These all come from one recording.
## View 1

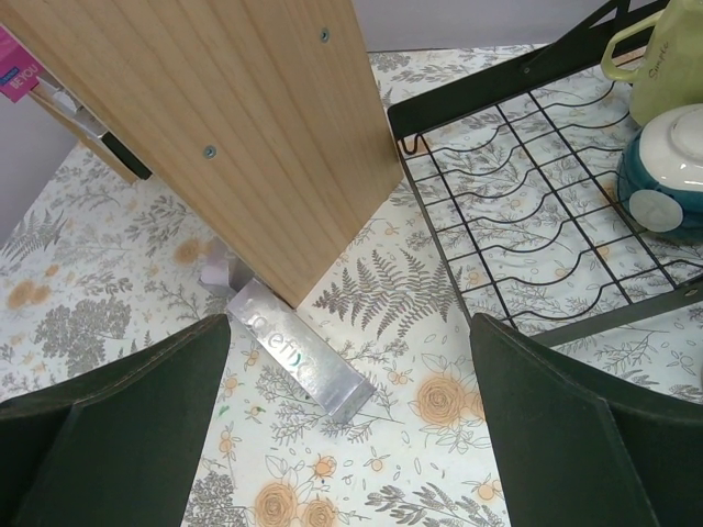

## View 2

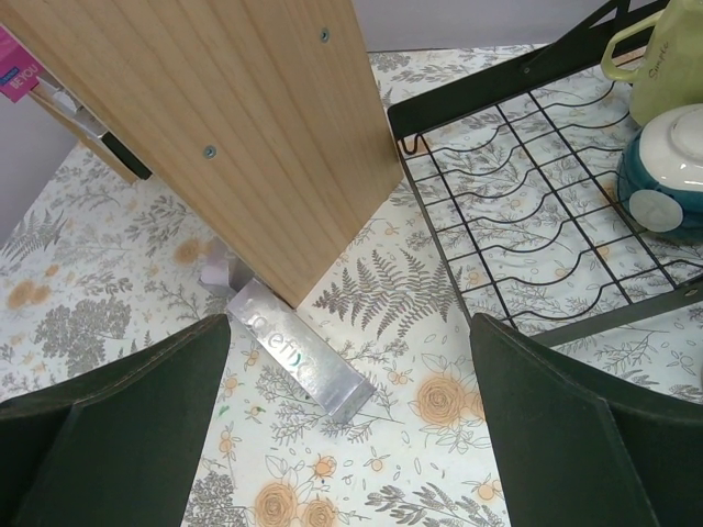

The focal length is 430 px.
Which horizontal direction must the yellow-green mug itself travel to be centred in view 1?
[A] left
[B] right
A
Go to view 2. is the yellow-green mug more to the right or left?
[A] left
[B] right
B
